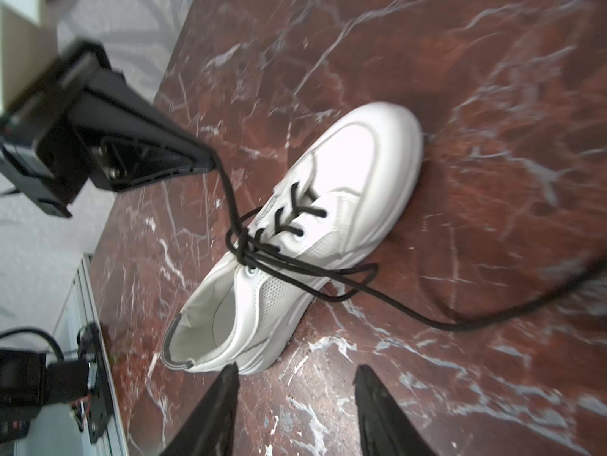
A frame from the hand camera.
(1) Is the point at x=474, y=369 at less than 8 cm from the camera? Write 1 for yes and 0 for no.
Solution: 0
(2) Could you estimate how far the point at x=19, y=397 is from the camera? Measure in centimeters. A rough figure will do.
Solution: 34
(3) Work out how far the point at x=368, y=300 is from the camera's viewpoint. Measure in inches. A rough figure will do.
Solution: 8
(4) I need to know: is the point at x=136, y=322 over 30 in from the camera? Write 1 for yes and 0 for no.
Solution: 0
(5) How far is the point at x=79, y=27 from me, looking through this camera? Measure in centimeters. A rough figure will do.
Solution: 47
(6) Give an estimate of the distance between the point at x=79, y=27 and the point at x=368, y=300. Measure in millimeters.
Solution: 682
